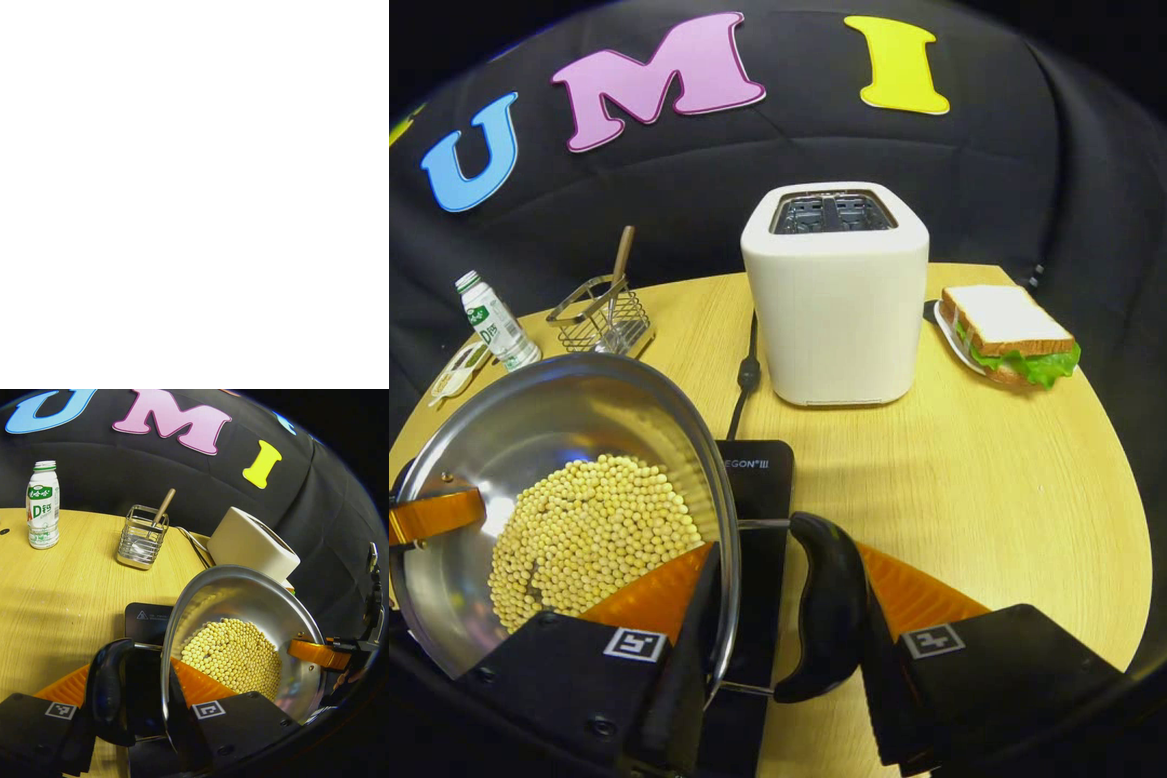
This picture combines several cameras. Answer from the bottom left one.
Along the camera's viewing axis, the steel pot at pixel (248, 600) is 26.0 centimetres out.
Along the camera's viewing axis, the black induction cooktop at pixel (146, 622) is 18.4 centimetres out.
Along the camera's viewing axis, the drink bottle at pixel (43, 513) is 18.5 centimetres out.
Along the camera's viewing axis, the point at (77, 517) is 36.2 centimetres out.
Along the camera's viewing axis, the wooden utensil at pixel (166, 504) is 32.6 centimetres out.
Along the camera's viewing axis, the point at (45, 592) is 18.7 centimetres out.
